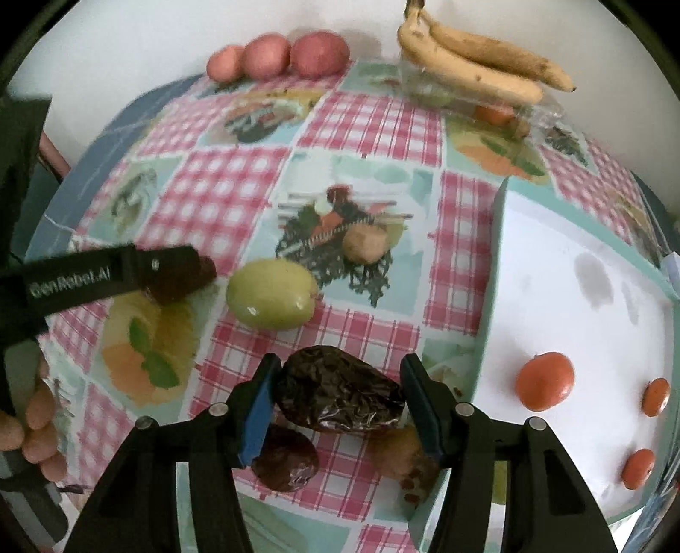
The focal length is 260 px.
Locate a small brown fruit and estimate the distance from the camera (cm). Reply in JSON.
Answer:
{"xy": [367, 244], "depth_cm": 14.5}

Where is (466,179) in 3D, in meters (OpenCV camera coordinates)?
(0.098, -0.077, 0.179)

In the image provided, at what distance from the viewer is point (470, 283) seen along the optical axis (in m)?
0.151

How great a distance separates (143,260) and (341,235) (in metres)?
0.122

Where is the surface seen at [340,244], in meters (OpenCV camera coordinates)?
(0.000, -0.020, 0.168)

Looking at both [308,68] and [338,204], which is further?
[308,68]

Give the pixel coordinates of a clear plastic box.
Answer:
(510,113)

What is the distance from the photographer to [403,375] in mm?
101

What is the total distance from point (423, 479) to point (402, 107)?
31.2 cm

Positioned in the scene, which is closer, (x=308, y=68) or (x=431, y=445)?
(x=431, y=445)

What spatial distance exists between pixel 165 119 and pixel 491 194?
0.424 meters

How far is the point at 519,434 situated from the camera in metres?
0.057

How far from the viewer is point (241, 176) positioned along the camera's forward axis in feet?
0.657

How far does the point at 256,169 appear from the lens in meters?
0.201

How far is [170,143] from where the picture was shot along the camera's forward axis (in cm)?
24.1

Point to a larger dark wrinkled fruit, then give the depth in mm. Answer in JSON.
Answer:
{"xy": [339, 393], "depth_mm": 92}

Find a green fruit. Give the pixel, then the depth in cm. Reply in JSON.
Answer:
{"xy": [271, 293], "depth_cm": 12.2}

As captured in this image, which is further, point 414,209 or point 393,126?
point 393,126

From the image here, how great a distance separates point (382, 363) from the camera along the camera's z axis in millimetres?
137

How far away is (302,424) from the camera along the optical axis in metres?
0.091

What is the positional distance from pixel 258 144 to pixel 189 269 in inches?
5.58
